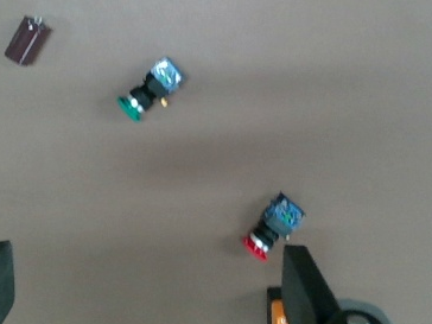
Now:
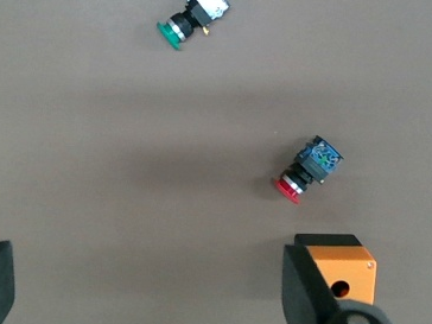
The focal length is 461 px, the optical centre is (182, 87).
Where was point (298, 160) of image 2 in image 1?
[263, 219]
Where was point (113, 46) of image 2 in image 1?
[77, 121]
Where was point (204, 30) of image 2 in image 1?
[162, 102]
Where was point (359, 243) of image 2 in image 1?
hidden
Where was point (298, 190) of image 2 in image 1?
[264, 248]
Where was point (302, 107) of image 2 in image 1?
[263, 166]
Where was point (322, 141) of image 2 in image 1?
[284, 199]
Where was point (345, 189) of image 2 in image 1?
[311, 241]
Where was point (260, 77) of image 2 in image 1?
[221, 141]
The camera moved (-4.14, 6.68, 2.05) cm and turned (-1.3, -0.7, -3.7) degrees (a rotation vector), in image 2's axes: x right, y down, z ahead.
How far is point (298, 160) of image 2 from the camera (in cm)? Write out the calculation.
Same point in image 1: (263, 219)
Lens distortion: small
Without the rotation = (263, 219) rotated by (1.3, 0.7, 3.7) degrees = (260, 213)
Shift in y = 213 - 160 = 53 px
Pixels from centre = 213 - 87 = 126 px
Depth = (focal length · move down - pixels from centre · move ahead) / shift = (461 · 6.68 - 126 · 2.05) / 53 = (3079.48 - 258.3) / 53 = 2821.18 / 53 = 53.2 cm
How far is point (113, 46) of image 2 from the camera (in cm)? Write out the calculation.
Same point in image 1: (77, 121)
Lens distortion: small
Without the rotation = (77, 121) rotated by (1.3, 0.7, 3.7) degrees = (81, 104)
Shift in y = 104 - 46 = 58 px
Pixels from centre = 104 - 87 = 17 px
Depth = (focal length · move down - pixels from centre · move ahead) / shift = (461 · 6.68 - 17 · 2.05) / 58 = (3079.48 - 34.85) / 58 = 3044.63 / 58 = 52.5 cm
